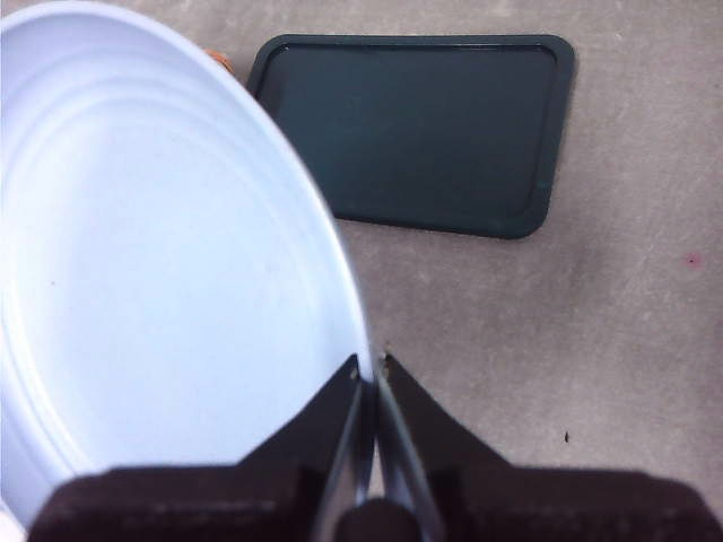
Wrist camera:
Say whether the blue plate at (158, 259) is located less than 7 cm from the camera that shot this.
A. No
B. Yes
A

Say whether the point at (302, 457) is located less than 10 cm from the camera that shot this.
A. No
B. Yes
B

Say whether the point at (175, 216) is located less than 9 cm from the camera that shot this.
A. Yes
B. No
B

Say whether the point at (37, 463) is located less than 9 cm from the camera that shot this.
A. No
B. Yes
A

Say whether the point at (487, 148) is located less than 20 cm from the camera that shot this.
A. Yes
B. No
B

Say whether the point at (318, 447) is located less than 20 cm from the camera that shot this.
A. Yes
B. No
A

